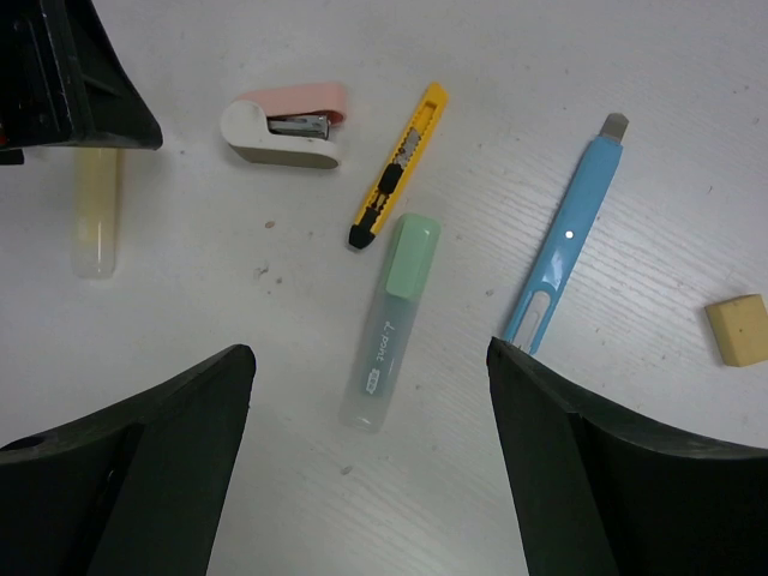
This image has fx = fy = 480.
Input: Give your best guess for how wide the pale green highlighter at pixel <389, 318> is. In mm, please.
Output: ~25 mm
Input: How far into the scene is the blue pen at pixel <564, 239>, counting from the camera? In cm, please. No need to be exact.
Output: ~25 cm
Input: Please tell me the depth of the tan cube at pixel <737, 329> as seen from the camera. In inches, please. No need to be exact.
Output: ~9 in
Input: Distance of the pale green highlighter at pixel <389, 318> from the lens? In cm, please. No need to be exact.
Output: ~25 cm
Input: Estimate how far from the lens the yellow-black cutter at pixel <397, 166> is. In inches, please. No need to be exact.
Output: ~10 in
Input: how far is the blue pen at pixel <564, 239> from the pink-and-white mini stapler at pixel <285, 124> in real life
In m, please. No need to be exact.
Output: ~0.16 m
